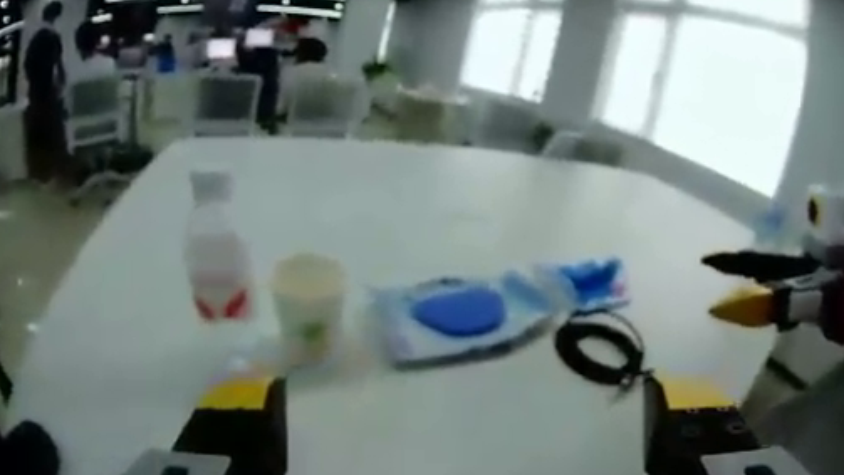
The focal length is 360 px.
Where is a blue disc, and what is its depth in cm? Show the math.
Location: (458, 313)
Opposite edges: (413, 311), (504, 311)
Size in the image = 504 - 413 = 91 px
Real size ~ 10.6 cm
Depth = focal length * real size / size in the image = 360 * 10.6 / 91 = 41.9 cm
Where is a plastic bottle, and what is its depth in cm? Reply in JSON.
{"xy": [217, 249], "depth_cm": 20.5}
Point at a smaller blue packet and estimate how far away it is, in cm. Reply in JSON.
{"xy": [586, 281], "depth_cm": 49.2}
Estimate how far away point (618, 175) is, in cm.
161.4
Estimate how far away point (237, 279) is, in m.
0.220
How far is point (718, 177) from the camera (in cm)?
198.7
